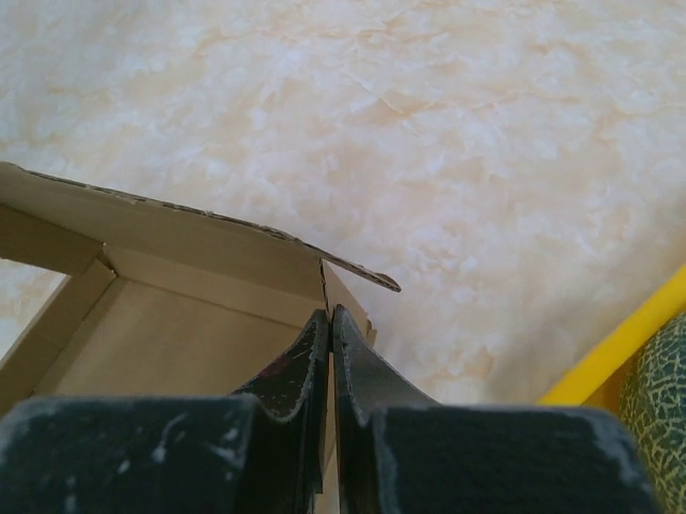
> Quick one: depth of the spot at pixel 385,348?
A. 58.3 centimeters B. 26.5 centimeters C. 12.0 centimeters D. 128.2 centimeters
B. 26.5 centimeters
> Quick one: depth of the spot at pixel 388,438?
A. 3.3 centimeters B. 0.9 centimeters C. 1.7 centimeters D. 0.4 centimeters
A. 3.3 centimeters
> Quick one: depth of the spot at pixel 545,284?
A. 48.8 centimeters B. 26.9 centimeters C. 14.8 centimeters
B. 26.9 centimeters
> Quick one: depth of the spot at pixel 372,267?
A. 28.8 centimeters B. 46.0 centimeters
A. 28.8 centimeters
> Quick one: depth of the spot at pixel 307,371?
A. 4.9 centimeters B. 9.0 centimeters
B. 9.0 centimeters
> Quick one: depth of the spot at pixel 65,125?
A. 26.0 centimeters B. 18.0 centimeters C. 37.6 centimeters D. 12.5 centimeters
C. 37.6 centimeters
